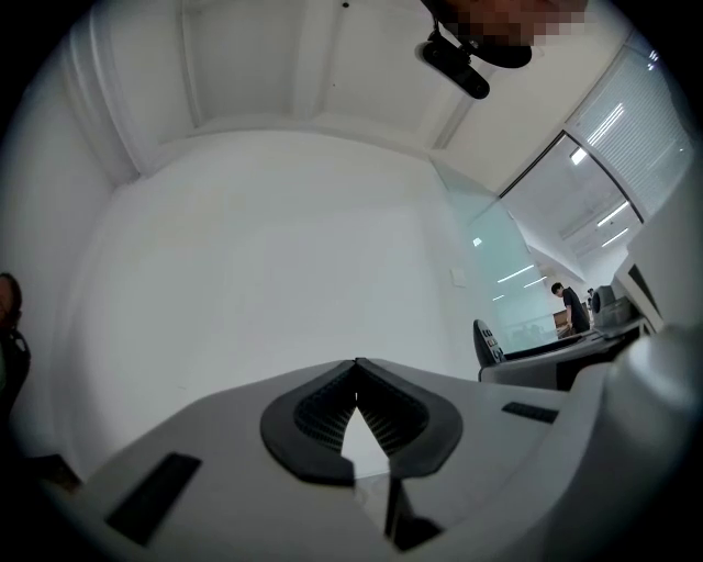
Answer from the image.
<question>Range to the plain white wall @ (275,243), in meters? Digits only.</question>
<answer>0.562</answer>
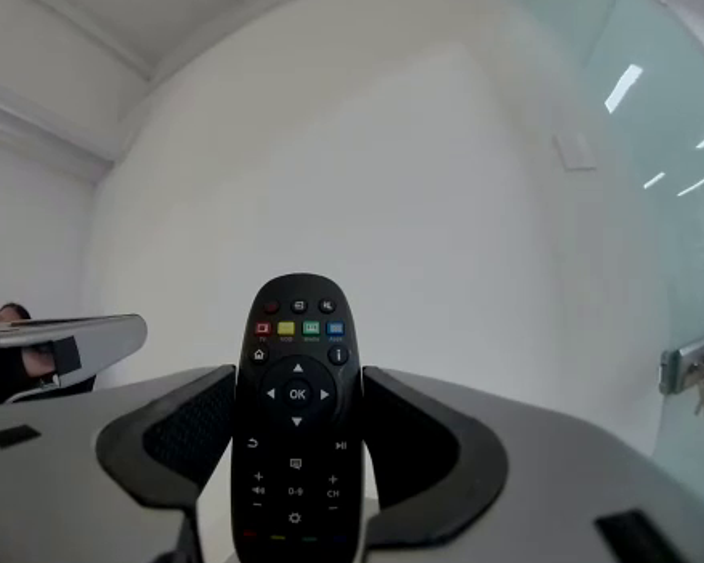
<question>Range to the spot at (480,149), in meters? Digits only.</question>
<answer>0.474</answer>
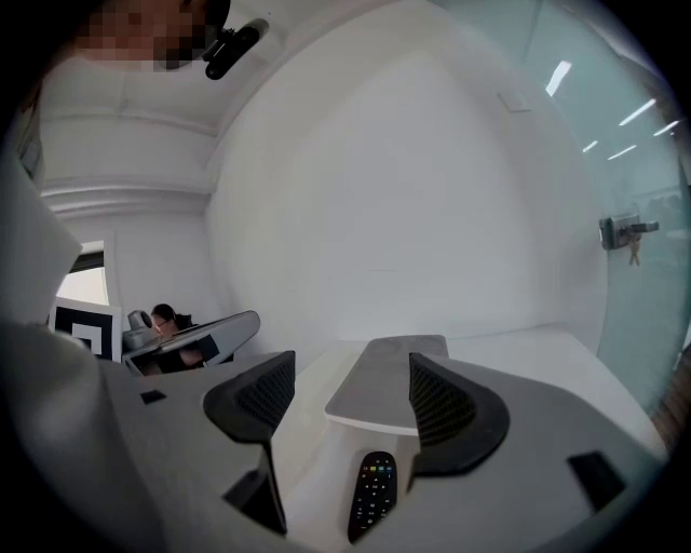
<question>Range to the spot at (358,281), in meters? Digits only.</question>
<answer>0.586</answer>
